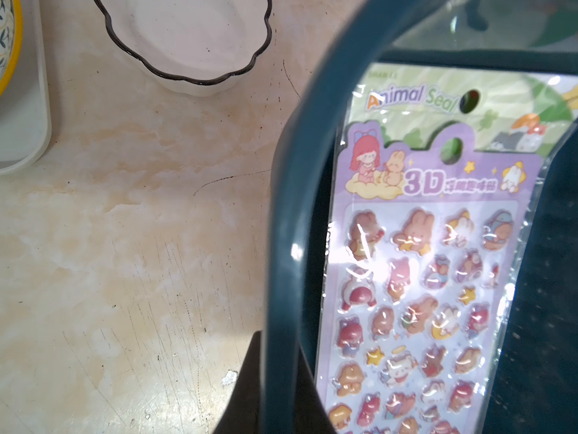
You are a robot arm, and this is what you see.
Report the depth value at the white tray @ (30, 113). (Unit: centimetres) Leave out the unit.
16.8
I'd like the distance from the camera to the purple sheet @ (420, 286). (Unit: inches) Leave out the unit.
4.8
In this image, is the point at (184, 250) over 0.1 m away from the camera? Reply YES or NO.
YES
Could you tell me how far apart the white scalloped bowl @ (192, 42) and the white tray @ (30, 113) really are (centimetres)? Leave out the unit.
14.2
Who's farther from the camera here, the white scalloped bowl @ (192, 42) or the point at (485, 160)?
white scalloped bowl @ (192, 42)
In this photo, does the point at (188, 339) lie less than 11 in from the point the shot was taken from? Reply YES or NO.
YES
